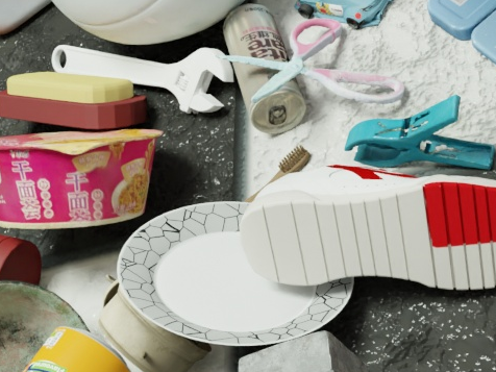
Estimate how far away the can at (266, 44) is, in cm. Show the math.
Opposite edges: (244, 4), (283, 133)
Actual size across the view: about 12.9 cm
Size in pixels = sqrt((283 - 244)^2 + (133 - 4)^2) = 135 px
Focal length: about 960 px
Distance from the camera = focal length * actual size / size in pixels = 960 * 12.9 / 135 = 91.7 cm
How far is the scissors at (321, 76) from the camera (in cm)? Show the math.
Opposite edges: (225, 58), (404, 90)
Actual size across the view: about 16.4 cm
Size in pixels = sqrt((404 - 225)^2 + (90 - 58)^2) = 182 px
Distance from the camera = focal length * actual size / size in pixels = 960 * 16.4 / 182 = 86.5 cm
